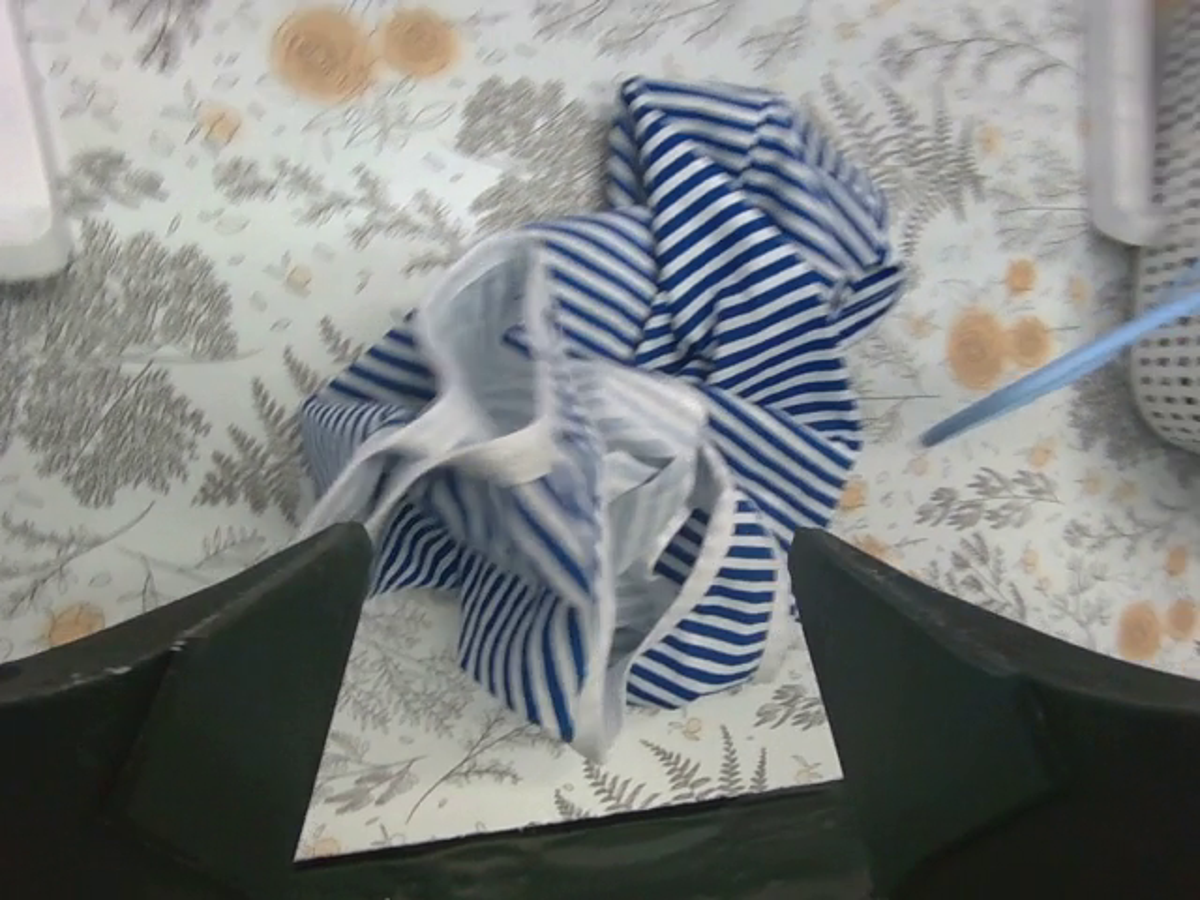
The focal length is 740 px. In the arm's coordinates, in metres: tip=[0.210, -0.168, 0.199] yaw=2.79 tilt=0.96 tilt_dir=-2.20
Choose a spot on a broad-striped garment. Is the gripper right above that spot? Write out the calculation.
Broad-striped garment: at (565, 479)
Spot straight below the gripper: (431, 509)
Gap right in the picture ≈ 0.016 m
Gap up in the picture ≈ 0.013 m
Picture right, in the arm's axes = (cos(yaw), sin(yaw)) = (cos(2.79), sin(2.79)) = (-0.939, 0.344)
Picture up, in the arm's axes = (-sin(yaw), cos(yaw)) = (-0.344, -0.939)
Move = gap right · picture right + gap up · picture up = 0.016 · (-0.939, 0.344) + 0.013 · (-0.344, -0.939) = (-0.019, -0.007) m
Target = tip + move = (0.210, -0.168) + (-0.019, -0.007) = (0.191, -0.175) m
Length of the move = √((-0.019)² + (-0.007)²) = 0.02025 m
Lined up (within 0.02 m)? 0.02025 ≥ 0.02, so no
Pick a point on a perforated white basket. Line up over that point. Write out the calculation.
Perforated white basket: at (1165, 364)
Spot straight below the gripper: (431, 509)
Gap right in the picture ≈ 0.416 m
Gap up in the picture ≈ 0.081 m
Picture right, in the arm's axes = (cos(yaw), sin(yaw)) = (cos(2.79), sin(2.79)) = (-0.939, 0.344)
Picture up, in the arm's axes = (-sin(yaw), cos(yaw)) = (-0.344, -0.939)
Move = gap right · picture right + gap up · picture up = 0.416 · (-0.939, 0.344) + 0.081 · (-0.344, -0.939) = (-0.418, 0.067) m
Target = tip + move = (0.210, -0.168) + (-0.418, 0.067) = (-0.208, -0.101) m
Length of the move = √((-0.418)² + 0.067²) = 0.423 m
Lined up before moving (within 0.02 m)? 0.423 ≥ 0.02, so no
